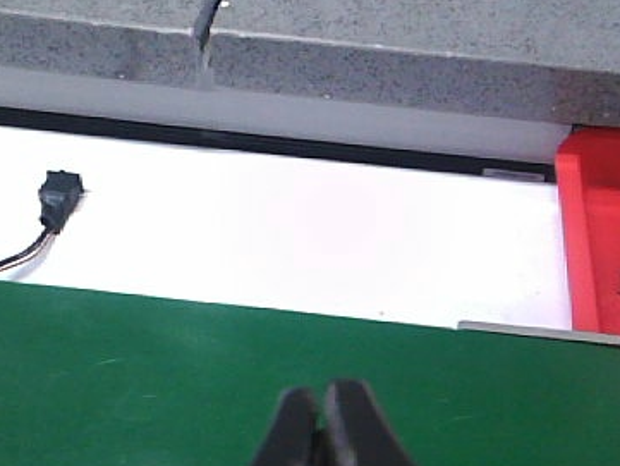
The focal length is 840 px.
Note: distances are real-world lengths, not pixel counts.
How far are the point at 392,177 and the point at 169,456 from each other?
256mm

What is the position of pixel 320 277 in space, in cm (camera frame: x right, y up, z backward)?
(0.6, -2.5, -46.9)

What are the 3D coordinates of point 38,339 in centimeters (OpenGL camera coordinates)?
(-11.3, -4.4, -35.5)

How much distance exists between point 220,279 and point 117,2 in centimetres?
16.9

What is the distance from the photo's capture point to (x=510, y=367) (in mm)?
347

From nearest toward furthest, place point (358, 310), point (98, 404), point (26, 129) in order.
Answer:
1. point (98, 404)
2. point (358, 310)
3. point (26, 129)

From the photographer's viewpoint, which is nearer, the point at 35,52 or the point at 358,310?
the point at 358,310

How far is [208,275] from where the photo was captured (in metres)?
0.469

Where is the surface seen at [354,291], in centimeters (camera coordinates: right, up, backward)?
(2.5, -3.2, -46.2)

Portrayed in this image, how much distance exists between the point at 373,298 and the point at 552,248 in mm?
112

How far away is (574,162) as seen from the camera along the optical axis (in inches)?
19.24

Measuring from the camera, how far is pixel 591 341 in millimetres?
356

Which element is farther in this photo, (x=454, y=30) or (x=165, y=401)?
(x=454, y=30)

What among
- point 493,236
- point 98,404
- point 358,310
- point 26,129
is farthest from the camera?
point 26,129

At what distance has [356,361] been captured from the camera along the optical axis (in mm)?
349

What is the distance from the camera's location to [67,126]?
550 mm

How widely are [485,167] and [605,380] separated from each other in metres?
0.209

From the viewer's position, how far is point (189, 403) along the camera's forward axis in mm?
336

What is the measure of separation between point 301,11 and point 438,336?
218 mm

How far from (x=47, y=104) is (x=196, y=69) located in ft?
0.395

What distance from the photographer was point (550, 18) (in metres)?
0.477

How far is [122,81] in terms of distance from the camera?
0.512 meters

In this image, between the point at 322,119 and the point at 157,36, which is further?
the point at 322,119
